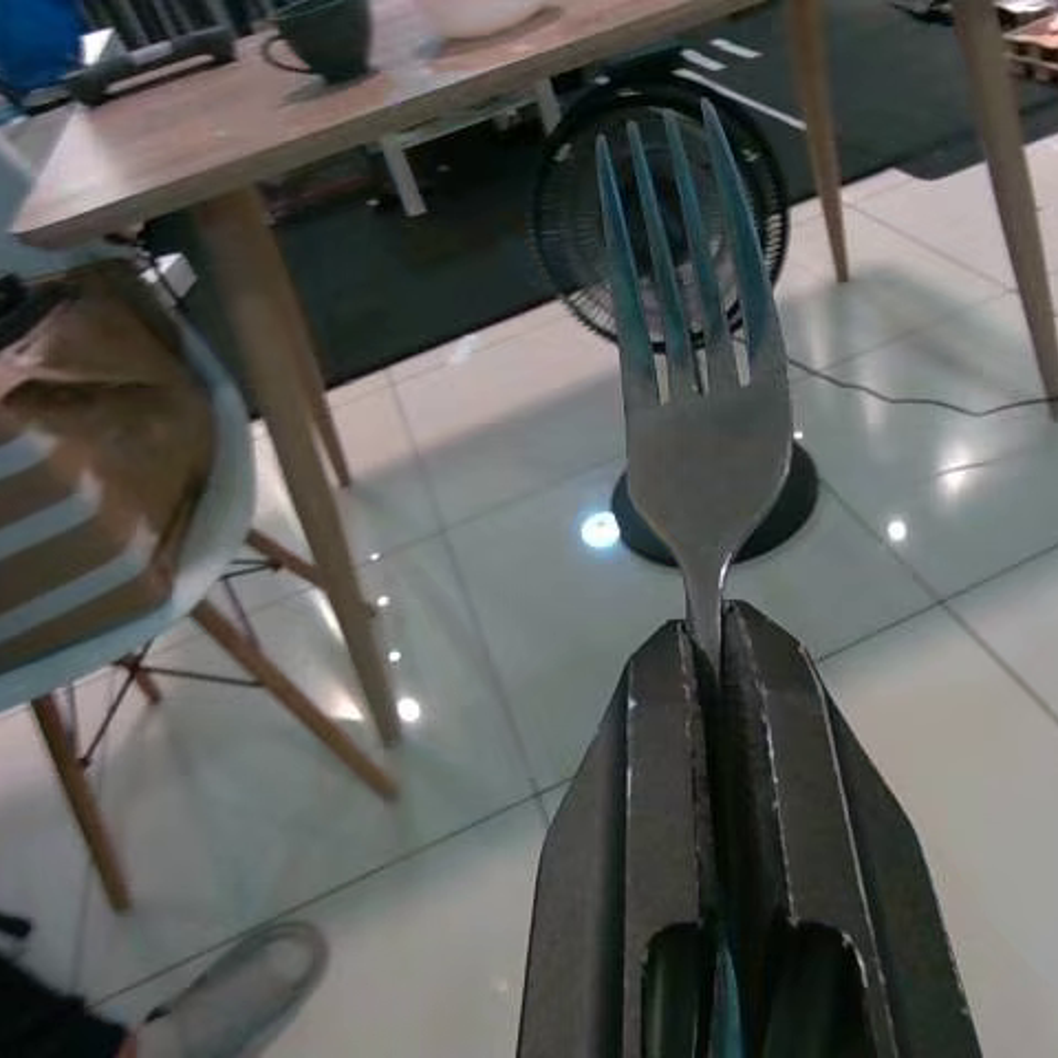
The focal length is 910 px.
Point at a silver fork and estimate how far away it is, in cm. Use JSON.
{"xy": [710, 439], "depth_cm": 12.4}
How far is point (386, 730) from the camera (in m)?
1.099
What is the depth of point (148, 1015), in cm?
86.2
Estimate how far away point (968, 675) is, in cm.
100.9
